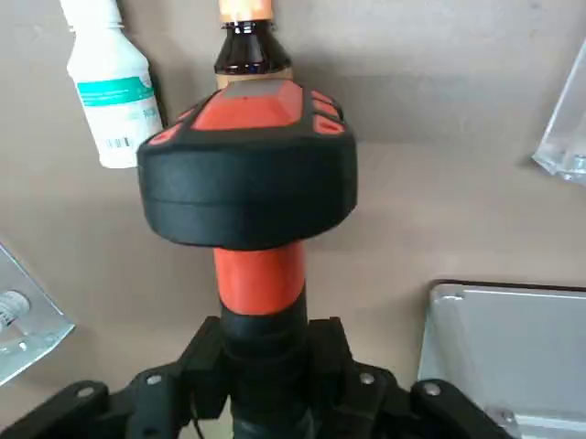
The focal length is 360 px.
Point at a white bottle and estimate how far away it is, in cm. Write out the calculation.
Location: (106, 68)
Opposite edges: (78, 90), (147, 65)
Size in pixels = sqrt((147 - 78)^2 + (90 - 65)^2) = 73 px
Actual size: about 4.4 cm
Depth = focal length * actual size / size in pixels = 360 * 4.4 / 73 = 21.7 cm
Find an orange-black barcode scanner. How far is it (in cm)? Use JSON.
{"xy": [249, 177], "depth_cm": 7.6}
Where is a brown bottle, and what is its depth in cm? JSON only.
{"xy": [251, 55], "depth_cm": 18.9}
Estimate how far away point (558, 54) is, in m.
0.194
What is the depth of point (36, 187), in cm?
30.5
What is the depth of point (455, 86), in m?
0.210
